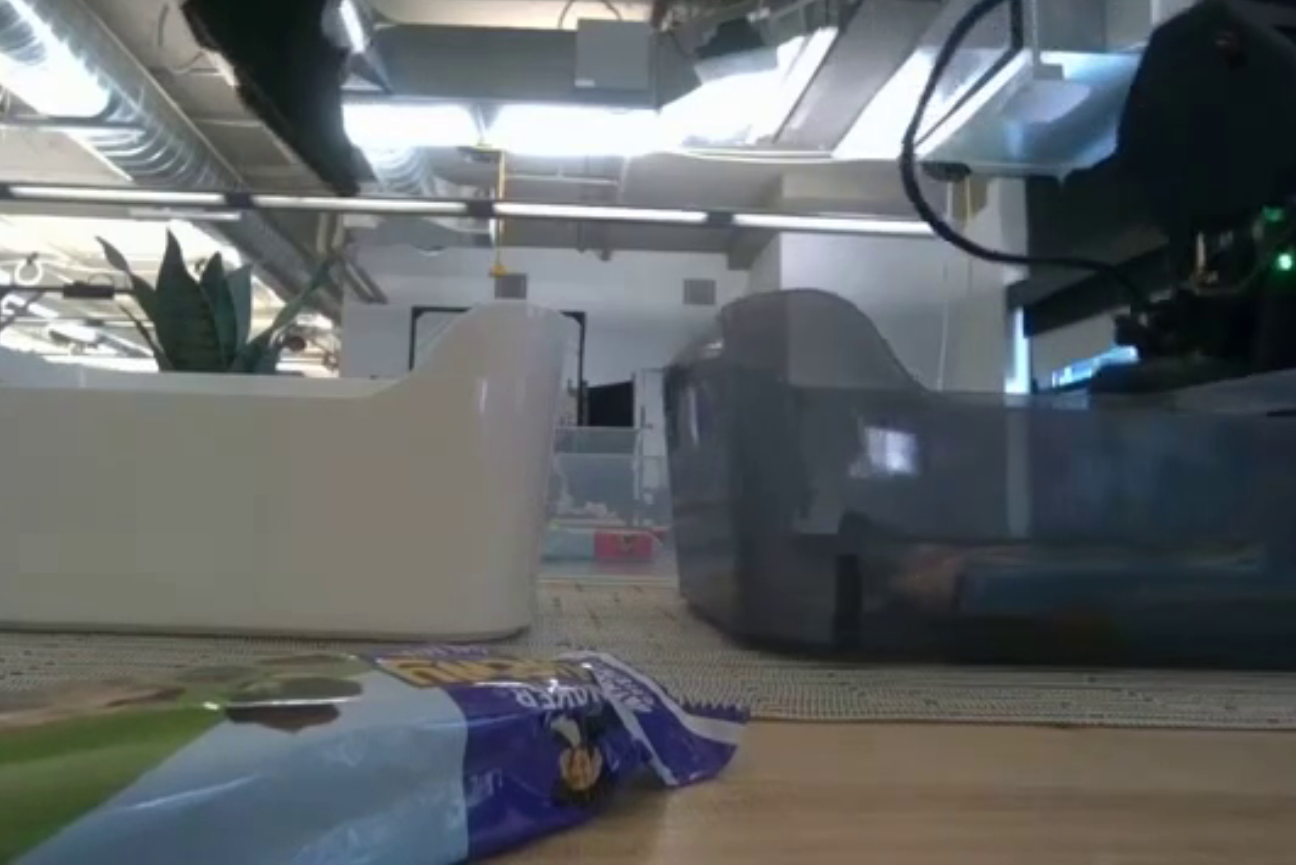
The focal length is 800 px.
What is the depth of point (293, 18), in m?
0.33
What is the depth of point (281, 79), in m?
0.33
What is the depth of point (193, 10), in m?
0.30
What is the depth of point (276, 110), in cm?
33.3
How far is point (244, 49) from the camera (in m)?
0.32
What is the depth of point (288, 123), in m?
0.34
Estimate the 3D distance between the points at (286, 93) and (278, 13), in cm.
3.2
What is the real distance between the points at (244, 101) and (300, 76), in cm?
7.1
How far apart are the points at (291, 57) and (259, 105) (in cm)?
6.3
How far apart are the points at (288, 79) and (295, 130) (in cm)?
2.0
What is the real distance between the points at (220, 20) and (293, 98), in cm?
3.8
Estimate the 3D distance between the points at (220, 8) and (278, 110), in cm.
4.1
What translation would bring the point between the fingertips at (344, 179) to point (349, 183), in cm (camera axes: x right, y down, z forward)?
-0.3, -0.4, 2.0
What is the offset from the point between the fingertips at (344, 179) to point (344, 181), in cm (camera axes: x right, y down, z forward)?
-0.5, -0.5, 1.9
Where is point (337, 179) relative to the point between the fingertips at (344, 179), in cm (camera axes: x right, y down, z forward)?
-0.9, -0.6, 1.8
